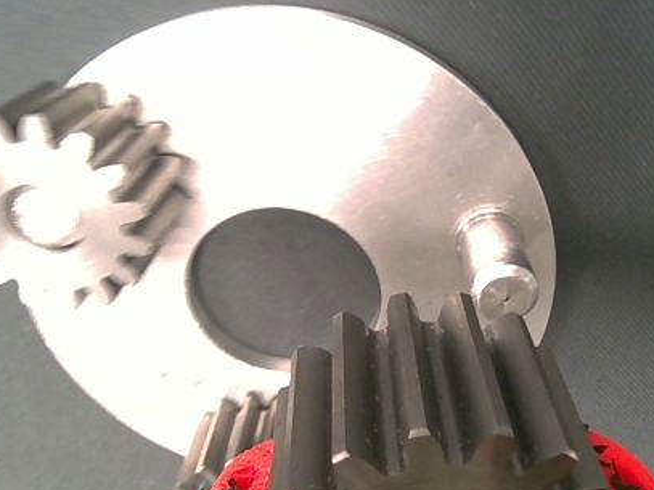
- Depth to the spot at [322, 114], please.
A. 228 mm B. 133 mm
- B.
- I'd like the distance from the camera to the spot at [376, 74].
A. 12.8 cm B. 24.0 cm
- A.
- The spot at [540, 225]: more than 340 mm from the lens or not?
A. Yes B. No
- B.
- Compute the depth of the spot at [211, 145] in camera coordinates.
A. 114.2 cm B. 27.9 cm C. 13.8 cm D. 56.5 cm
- C.
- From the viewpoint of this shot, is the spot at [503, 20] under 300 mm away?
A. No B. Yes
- B.
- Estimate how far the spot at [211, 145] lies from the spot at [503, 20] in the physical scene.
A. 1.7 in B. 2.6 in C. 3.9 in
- B.
